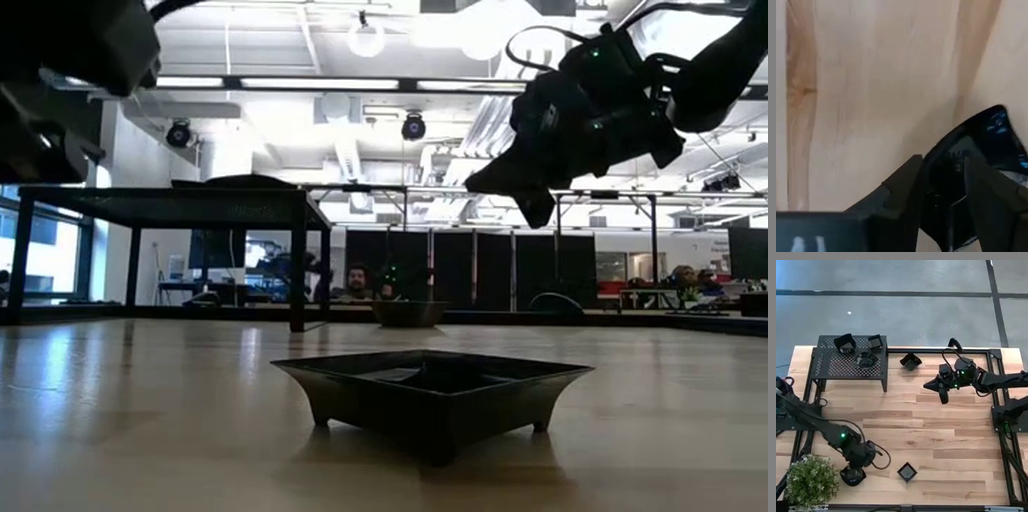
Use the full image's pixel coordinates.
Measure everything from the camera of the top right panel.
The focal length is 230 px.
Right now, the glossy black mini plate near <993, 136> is 0.060 m from the gripper tips.
